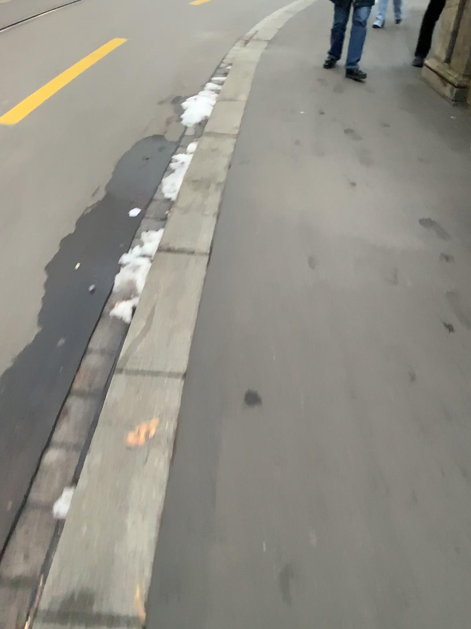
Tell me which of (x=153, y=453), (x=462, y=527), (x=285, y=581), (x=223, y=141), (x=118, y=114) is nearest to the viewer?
(x=285, y=581)

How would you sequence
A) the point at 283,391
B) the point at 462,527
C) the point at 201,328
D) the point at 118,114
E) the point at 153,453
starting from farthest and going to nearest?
the point at 118,114 → the point at 201,328 → the point at 283,391 → the point at 153,453 → the point at 462,527

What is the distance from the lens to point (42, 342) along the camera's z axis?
215 centimetres

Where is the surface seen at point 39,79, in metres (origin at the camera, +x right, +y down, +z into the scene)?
(-1.70, -2.04, 4.91)

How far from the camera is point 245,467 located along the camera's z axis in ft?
5.32

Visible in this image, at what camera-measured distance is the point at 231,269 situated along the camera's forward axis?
2465 millimetres

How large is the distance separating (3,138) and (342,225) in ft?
7.92

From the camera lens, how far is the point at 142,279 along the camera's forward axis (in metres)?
2.45

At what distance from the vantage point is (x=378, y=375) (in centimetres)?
196

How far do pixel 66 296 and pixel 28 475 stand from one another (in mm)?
907

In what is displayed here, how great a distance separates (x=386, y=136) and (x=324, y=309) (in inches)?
86.7

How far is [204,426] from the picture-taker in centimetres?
174

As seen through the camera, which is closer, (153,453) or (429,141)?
(153,453)

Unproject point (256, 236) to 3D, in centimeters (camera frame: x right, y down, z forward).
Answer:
(10, -37, 271)

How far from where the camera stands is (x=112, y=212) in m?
3.06

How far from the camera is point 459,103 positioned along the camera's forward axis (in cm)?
460

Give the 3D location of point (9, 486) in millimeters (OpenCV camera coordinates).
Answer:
(-645, 489, 1644)

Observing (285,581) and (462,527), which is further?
(462,527)

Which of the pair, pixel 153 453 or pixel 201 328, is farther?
pixel 201 328

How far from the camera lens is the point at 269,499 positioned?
5.06 ft

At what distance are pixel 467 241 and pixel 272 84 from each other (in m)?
2.79

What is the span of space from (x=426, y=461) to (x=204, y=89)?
4.02m

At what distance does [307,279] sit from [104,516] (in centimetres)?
131
